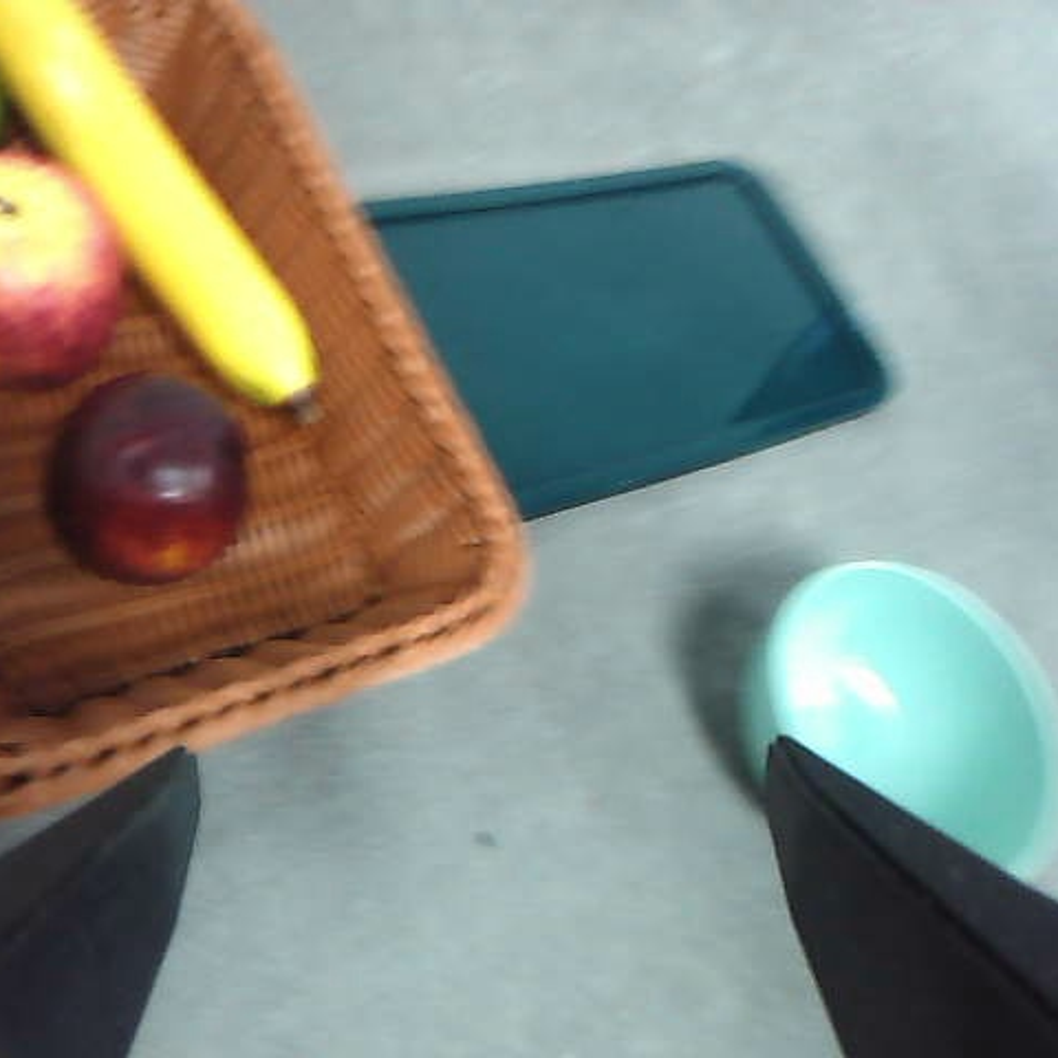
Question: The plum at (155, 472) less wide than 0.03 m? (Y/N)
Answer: N.

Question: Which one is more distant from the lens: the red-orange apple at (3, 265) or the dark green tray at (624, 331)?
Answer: the dark green tray

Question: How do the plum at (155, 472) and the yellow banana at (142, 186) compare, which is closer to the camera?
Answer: the plum

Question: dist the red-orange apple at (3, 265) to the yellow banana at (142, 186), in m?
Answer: That's roughly 0.071 m.

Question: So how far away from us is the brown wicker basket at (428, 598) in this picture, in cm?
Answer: Roughly 32.9 cm from the viewpoint.

